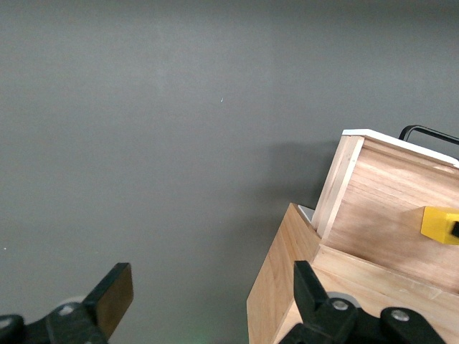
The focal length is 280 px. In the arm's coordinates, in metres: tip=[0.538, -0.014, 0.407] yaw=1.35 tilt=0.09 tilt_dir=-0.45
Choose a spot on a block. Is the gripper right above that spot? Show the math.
Block: pixel (439, 224)
Going straight down, the gripper lands at: (231, 169)
Error right in the image ≈ 0.323 m
Error up in the image ≈ -0.066 m
Image right, in the arm's axes = (cos(yaw), sin(yaw)) = (cos(1.35), sin(1.35)) = (0.219, 0.976)
Image up, in the arm's axes = (-sin(yaw), cos(yaw)) = (-0.976, 0.219)
Move = error right × image right + error up × image up = 0.323 × (0.219, 0.976) + (-0.066) × (-0.976, 0.219) = (0.135, 0.301) m
Target = tip + move = (0.538, -0.014) + (0.135, 0.301) = (0.673, 0.287) m
Length of the move = √(0.135² + 0.301²) = 0.330 m
Lined up (within 0.02 m)? 0.330 ≥ 0.02, so no
